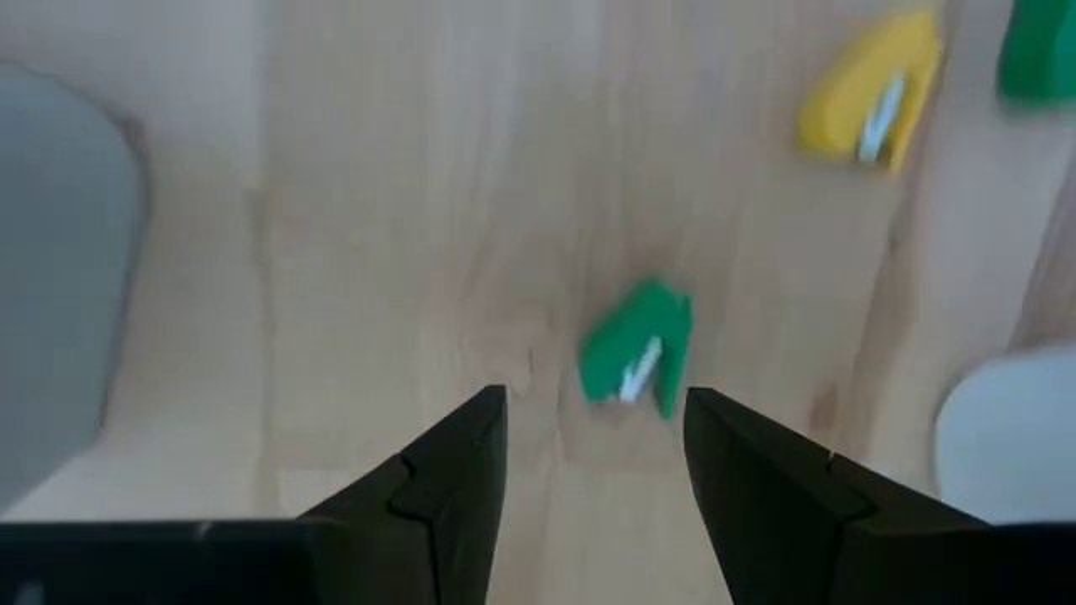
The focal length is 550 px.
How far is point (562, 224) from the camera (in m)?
0.163
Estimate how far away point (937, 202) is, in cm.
16.1
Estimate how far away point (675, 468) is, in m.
0.185
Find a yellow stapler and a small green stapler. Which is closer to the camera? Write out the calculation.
Yellow stapler: pixel (868, 106), depth ≈ 13.8 cm
Small green stapler: pixel (639, 350), depth ≈ 16.1 cm
Comparison: 13.8 < 16.1
Answer: yellow stapler
